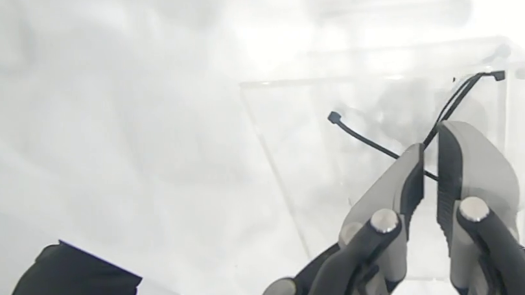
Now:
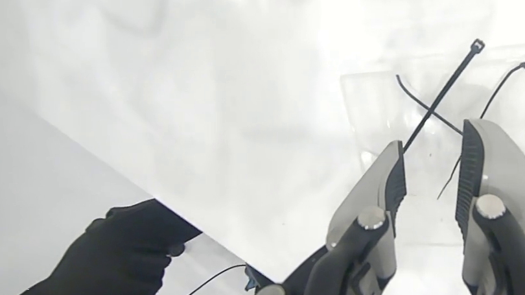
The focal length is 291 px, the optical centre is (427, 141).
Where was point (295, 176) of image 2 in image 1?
[236, 218]
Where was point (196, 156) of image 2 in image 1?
[115, 206]
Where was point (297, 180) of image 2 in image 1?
[240, 223]
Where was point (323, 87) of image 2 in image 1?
[250, 125]
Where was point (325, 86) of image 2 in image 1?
[253, 123]
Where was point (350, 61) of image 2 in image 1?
[277, 94]
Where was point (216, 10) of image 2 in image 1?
[96, 41]
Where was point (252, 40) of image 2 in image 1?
[150, 75]
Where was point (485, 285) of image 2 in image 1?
on the gripper
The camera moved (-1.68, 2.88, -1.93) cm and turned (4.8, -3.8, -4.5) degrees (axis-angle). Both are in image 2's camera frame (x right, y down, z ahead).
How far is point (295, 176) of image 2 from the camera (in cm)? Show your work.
In image 1: (236, 218)
Lens distortion: small
With the camera's turn undone = (236, 218) rotated by (-4.8, 3.8, 4.5) degrees = (252, 227)
Shift in y = 227 - 176 = 51 px
Pixels from centre = 227 - 141 = 86 px
Depth = (focal length * move down - pixels from centre * move ahead) / shift = (291 * 2.88 - 86 * (-1.93)) / 51 = (838.08 - (-165.98)) / 51 = 1004.06 / 51 = 19.7 cm
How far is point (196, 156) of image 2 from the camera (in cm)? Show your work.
In image 1: (115, 206)
Lens distortion: small
With the camera's turn undone = (115, 206) rotated by (-4.8, 3.8, 4.5) degrees = (144, 204)
Shift in x = 144 - 196 = -52 px
Pixels from centre = 144 - 427 = -283 px
Depth = (focal length * move right - pixels from centre * move ahead) / shift = (291 * (-1.68) - (-283) * (-1.93)) / (-52) = (-488.88 - 546.19) / (-52) = -1035.07 / (-52) = 19.9 cm
